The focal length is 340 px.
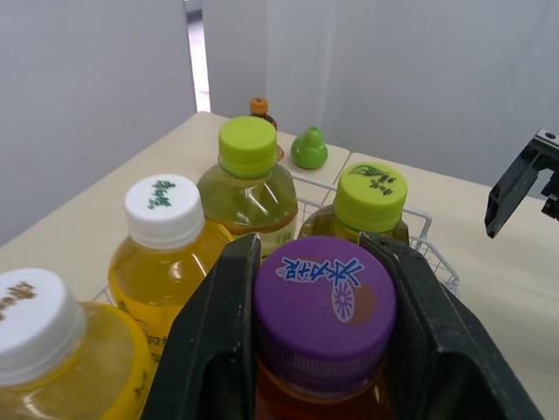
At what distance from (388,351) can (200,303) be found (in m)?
0.040

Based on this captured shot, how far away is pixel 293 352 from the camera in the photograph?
0.063m

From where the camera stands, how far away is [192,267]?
0.473 ft

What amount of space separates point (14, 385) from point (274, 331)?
0.088m

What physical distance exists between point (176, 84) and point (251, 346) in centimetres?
90.6

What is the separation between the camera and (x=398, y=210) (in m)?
0.131

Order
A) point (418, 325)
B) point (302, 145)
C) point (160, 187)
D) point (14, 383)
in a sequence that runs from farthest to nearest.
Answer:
point (302, 145) > point (160, 187) > point (14, 383) > point (418, 325)

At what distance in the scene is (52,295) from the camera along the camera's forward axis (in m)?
0.103

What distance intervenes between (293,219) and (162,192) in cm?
7.8

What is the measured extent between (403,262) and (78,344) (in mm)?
104

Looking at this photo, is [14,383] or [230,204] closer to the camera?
[14,383]

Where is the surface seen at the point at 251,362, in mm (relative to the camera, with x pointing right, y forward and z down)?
(-6, 66, 29)

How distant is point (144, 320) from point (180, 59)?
0.845 metres

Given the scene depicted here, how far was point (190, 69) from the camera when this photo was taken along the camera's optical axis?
0.885 meters

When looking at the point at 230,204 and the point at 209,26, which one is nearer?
the point at 230,204

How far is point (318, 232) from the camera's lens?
16.3cm

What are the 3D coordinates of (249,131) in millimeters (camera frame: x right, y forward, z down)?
(-16, 167, -38)

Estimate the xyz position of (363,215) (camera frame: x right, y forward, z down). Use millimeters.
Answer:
(30, 129, 2)

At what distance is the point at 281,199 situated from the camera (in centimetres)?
18.2

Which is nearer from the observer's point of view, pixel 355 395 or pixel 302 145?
pixel 355 395

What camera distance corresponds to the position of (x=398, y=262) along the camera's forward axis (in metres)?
0.076

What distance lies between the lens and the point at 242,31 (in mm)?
808

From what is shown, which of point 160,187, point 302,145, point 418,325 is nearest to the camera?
point 418,325
